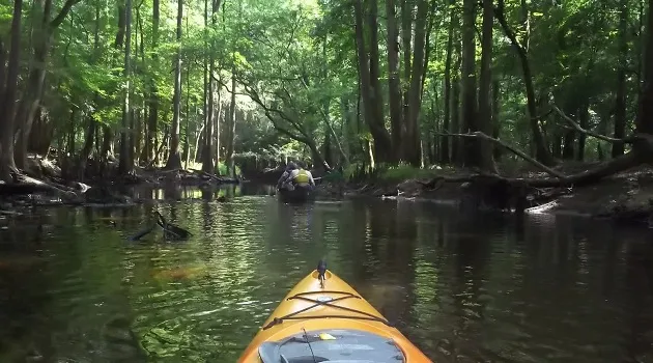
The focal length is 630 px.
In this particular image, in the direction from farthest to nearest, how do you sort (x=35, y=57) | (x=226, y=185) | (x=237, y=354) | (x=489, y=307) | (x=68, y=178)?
(x=226, y=185) → (x=68, y=178) → (x=35, y=57) → (x=489, y=307) → (x=237, y=354)

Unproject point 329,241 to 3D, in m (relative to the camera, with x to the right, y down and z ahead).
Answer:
(0.05, 1.12, 11.84)

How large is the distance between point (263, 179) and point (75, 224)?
102ft

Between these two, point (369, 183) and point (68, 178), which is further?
point (369, 183)

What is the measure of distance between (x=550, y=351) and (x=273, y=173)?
129 feet

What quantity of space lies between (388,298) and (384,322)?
290cm

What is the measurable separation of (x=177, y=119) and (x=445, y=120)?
13229mm

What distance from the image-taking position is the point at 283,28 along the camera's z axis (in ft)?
108

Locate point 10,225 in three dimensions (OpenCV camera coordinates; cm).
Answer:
(-629, 88, 1257)

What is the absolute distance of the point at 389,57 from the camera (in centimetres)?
2425

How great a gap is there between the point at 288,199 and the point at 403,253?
1142 cm

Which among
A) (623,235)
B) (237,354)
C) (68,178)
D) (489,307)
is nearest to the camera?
(237,354)

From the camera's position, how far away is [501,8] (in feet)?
57.4

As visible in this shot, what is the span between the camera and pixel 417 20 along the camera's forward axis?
20312mm

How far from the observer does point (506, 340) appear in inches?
225

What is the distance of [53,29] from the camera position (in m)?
18.8

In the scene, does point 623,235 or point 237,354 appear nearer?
point 237,354

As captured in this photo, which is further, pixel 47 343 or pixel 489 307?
pixel 489 307

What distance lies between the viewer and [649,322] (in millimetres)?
6277

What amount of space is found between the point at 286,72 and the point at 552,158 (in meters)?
17.6

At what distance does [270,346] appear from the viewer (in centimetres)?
364

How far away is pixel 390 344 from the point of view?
371cm

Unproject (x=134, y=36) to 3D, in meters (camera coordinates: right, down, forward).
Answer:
(-10.17, -7.64, 33.38)
